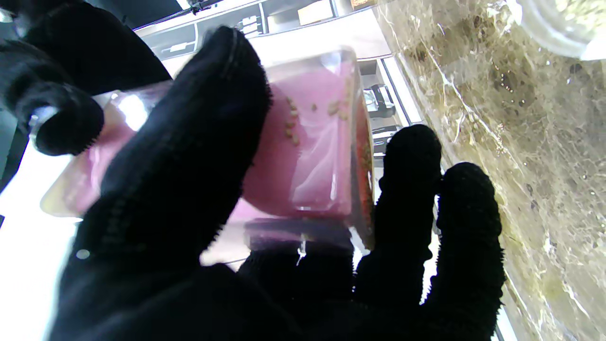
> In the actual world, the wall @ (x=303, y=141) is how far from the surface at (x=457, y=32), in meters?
Around 0.333 meters.
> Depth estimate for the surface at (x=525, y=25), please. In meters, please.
Roughly 0.108 meters from the viewpoint.
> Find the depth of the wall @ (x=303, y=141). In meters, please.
That's 0.080 meters.
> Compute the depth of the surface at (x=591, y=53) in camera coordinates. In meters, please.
About 0.080 meters from the camera.
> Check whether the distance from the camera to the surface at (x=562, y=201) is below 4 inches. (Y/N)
N
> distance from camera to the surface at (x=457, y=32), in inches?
The surface at (x=457, y=32) sits about 12.1 inches away.
